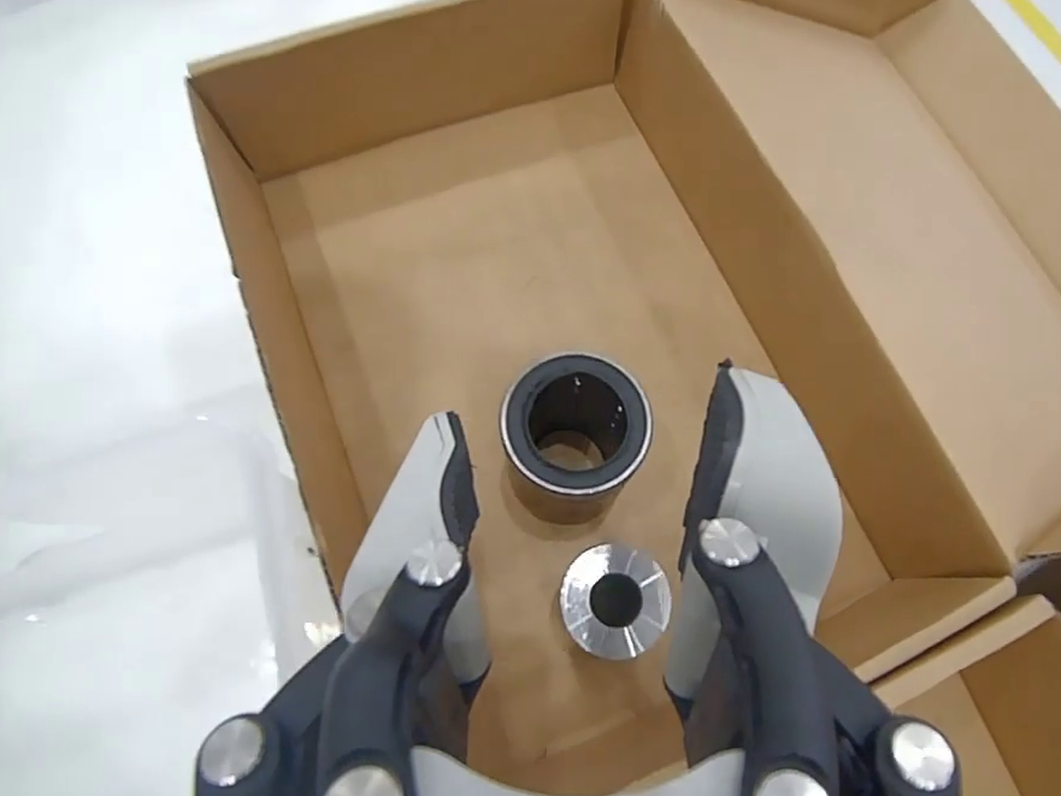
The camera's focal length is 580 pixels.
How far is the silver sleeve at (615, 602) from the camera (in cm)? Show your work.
True size ≈ 3.8 cm
Endpoints: (615, 544), (615, 660)
Size in pixels = 660 - 544 = 116 px
Distance = focal length * true size / size in pixels = 580 * 3.8 / 116 = 19.0 cm
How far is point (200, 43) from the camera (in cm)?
31.7
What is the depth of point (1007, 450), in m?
0.22
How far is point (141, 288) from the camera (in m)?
0.27
